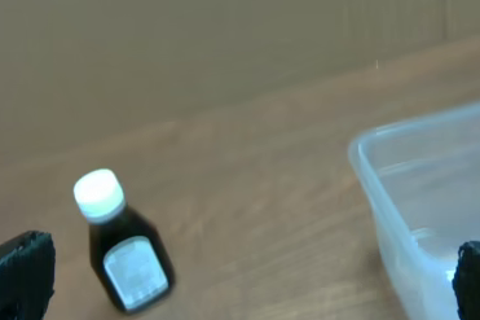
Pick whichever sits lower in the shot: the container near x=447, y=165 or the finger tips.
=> the finger tips
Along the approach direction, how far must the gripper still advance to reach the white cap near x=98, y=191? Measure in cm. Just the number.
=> 16.1
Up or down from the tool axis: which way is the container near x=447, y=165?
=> down
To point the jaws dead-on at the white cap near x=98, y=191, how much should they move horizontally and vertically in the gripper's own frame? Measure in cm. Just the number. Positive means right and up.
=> [-10.6, -10.5]
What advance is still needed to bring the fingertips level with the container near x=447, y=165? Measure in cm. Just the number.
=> 19.5
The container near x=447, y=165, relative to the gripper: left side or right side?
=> right
